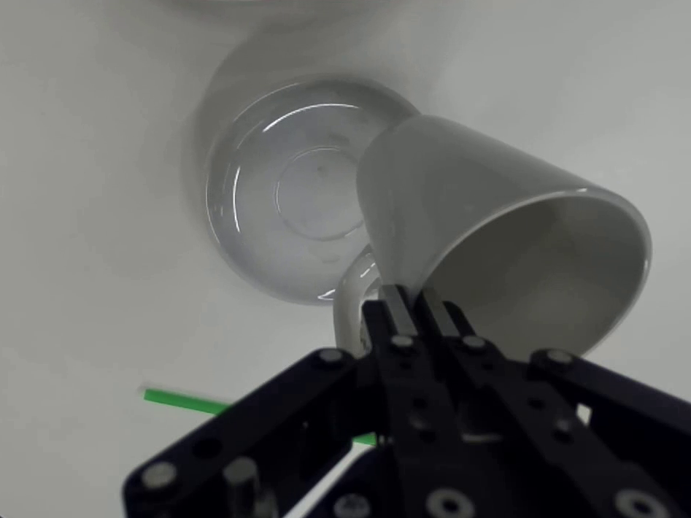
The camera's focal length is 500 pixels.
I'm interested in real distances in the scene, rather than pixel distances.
1. Length of the straight line joining the spot at pixel (638,155) and the spot at pixel (7,138)?
about 14.8in
2. The spot at pixel (579,444) is how far from the camera?
about 3.4in
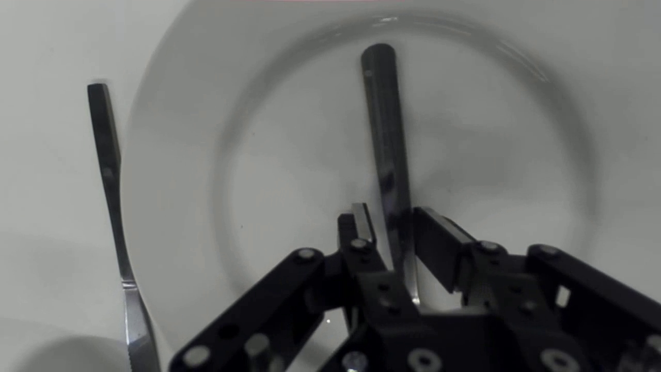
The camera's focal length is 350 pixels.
3. Length of the straight line joining the spot at pixel (543,154) and the spot at pixel (66,268)?
about 10.4in
4. The spot at pixel (543,154) is how far from the camera?
about 6.3in
